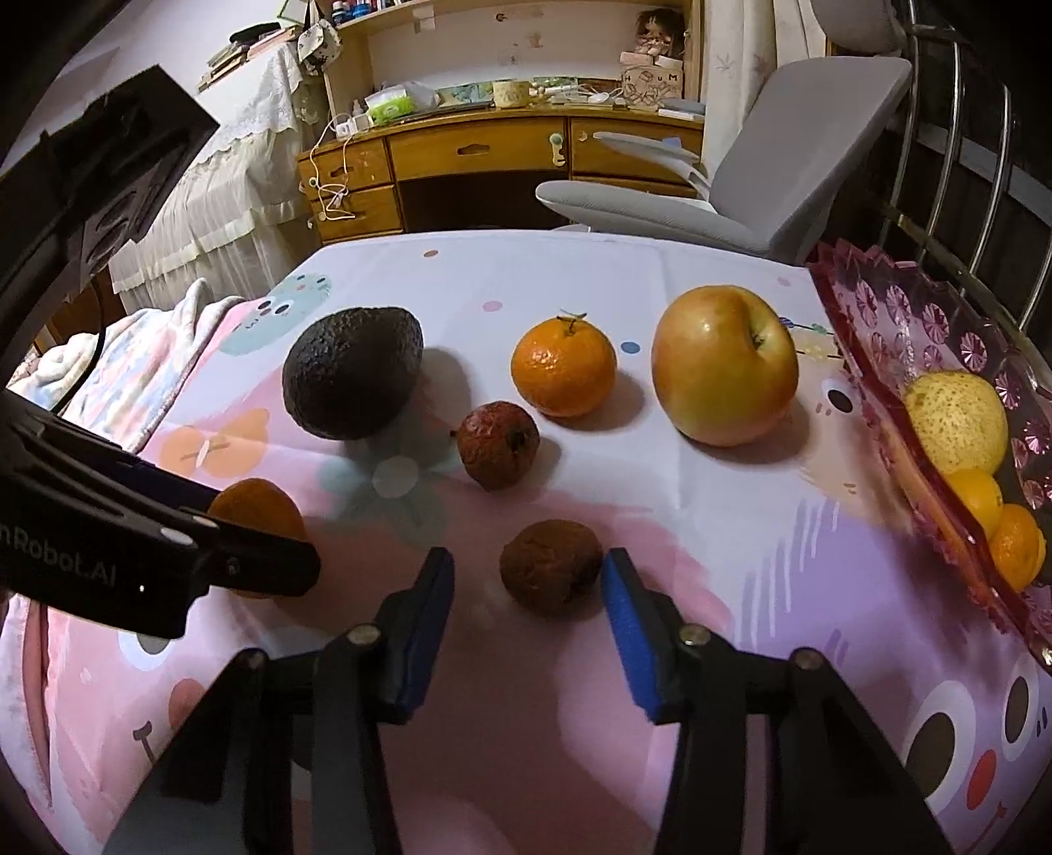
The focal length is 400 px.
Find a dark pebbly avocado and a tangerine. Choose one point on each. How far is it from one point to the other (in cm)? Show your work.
Dark pebbly avocado: at (348, 375), depth ≈ 14.2 cm
Tangerine: at (564, 363), depth ≈ 15.8 cm
Offset across the image ≈ 8.3 cm
Depth offset = 15.8 - 14.2 = 1.6 cm
Distance = √(offset across the image² + depth offset²) = √(8.3² + 1.6²) = 8.5 cm
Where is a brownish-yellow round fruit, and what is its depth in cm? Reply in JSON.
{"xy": [724, 372], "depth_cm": 12.9}
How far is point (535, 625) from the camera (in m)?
0.126
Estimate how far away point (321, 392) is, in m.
0.141
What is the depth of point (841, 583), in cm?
11.9
